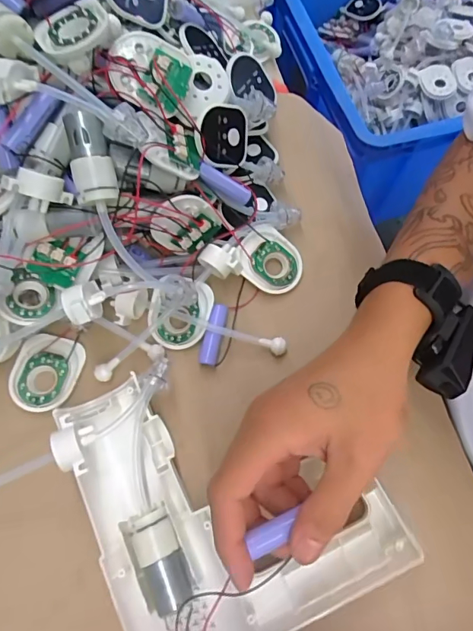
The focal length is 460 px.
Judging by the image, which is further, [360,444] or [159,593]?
[159,593]

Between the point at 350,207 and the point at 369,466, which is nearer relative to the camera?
the point at 369,466

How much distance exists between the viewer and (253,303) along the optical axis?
1.272 feet

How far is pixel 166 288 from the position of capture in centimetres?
34.0

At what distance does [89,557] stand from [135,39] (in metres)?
0.356

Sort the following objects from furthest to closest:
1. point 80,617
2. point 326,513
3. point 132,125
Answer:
1. point 80,617
2. point 132,125
3. point 326,513

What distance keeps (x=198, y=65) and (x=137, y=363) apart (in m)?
0.239

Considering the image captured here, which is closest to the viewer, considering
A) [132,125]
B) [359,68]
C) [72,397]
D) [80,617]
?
[132,125]

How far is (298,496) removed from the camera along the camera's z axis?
11.74 inches

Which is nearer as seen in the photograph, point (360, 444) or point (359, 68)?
point (360, 444)

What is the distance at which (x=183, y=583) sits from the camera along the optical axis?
1.008 feet

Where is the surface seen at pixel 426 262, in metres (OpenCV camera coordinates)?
(0.130, -0.036, 0.303)

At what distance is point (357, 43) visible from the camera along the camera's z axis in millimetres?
690

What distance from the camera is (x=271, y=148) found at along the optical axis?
414 millimetres

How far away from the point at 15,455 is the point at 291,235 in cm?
27.1

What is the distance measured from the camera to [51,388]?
1.210 feet

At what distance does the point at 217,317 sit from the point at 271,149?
167 millimetres

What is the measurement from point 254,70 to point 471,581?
16.79 inches

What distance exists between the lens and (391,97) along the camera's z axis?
24.33 inches

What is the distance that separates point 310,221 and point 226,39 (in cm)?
21.3

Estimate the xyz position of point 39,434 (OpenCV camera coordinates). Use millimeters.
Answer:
(-146, 87, 361)

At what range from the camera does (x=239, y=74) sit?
0.376 metres

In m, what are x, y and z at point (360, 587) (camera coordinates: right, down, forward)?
(0.080, 0.172, 0.304)
